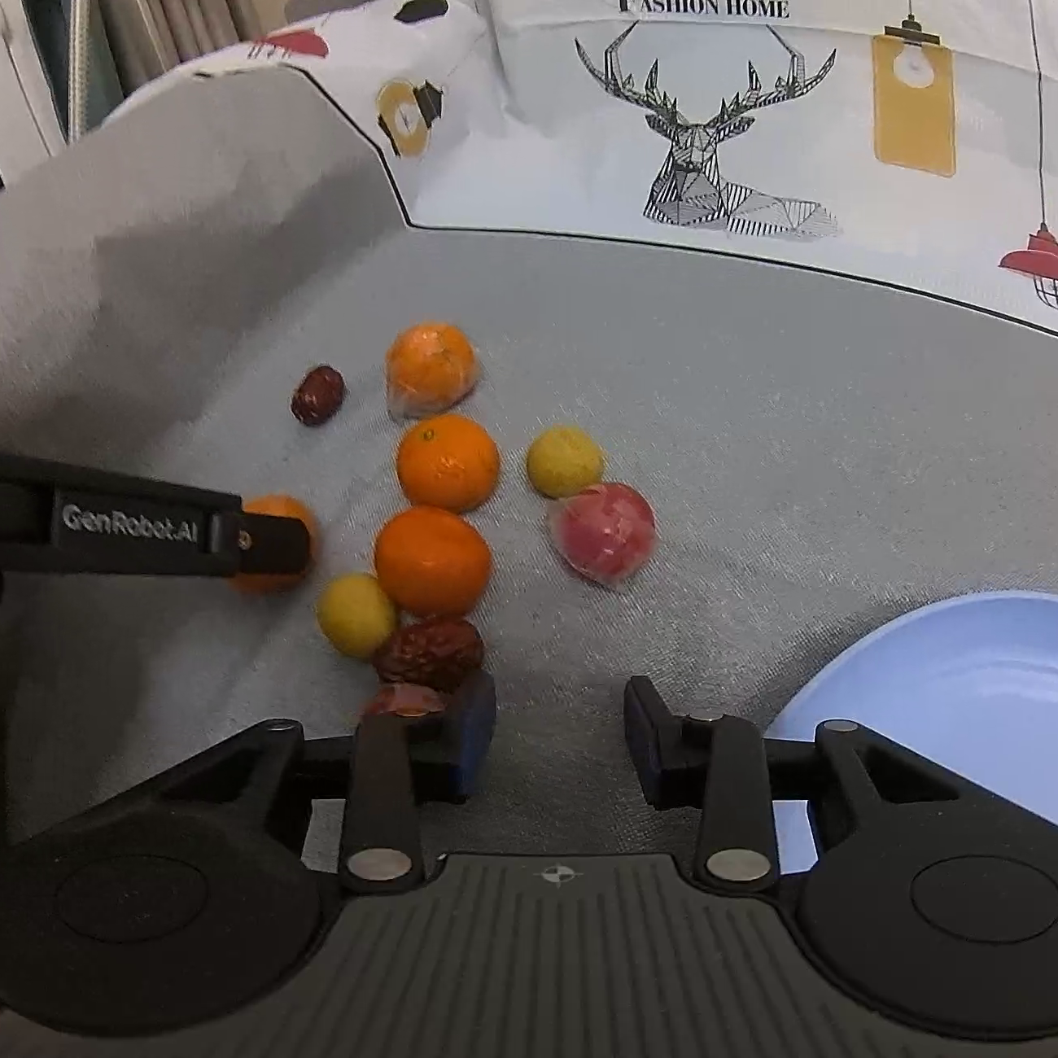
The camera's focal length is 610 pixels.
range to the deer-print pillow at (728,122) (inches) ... 13
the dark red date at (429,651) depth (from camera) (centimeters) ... 17
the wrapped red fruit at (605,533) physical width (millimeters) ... 32
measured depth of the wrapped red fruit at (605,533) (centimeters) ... 18
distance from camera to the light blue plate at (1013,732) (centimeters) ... 14
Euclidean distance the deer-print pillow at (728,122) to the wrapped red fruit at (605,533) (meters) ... 0.34
